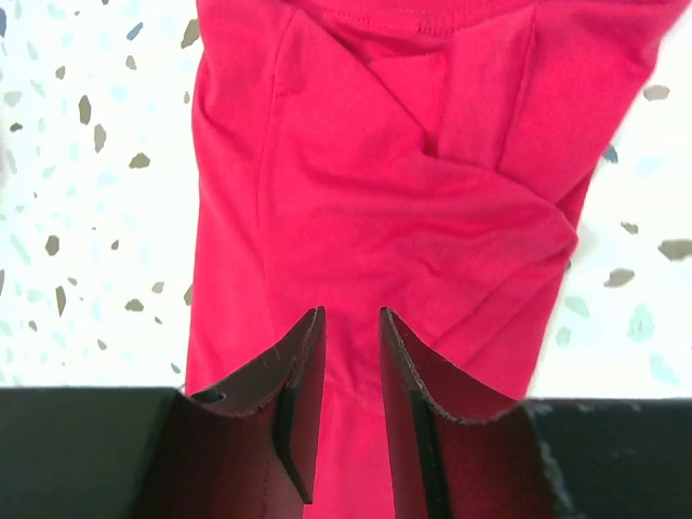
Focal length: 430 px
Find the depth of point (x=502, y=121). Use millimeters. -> That's 212 millimetres.
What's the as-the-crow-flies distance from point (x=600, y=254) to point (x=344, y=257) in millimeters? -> It comes to 136 millimetres.
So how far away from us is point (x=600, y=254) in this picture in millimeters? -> Looks like 213 millimetres.
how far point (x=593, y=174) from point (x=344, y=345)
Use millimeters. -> It comes to 161 millimetres.
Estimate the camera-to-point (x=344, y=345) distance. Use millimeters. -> Roughly 255 millimetres from the viewpoint.
